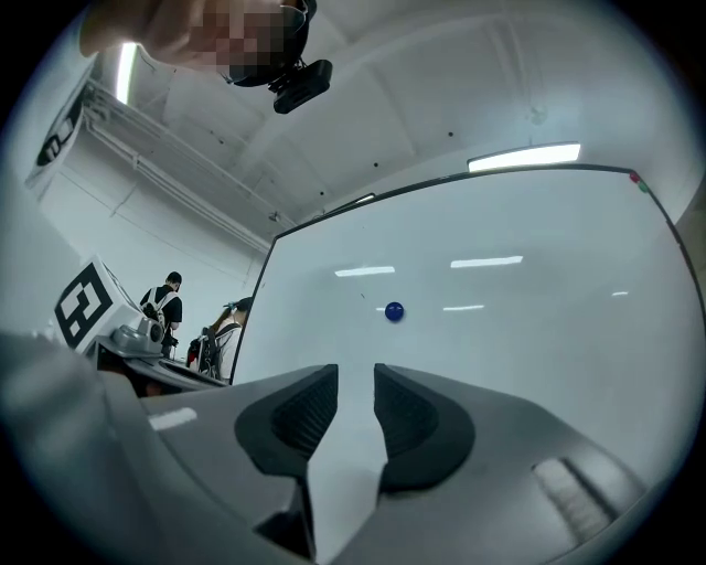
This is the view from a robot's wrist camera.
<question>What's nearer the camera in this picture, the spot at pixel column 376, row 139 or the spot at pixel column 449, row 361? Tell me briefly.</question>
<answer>The spot at pixel column 449, row 361, I think.</answer>
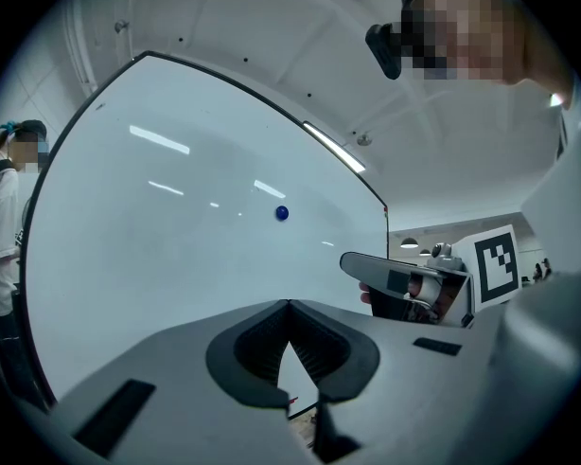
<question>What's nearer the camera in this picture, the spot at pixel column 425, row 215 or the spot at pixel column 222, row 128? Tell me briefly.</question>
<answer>The spot at pixel column 222, row 128, I think.</answer>
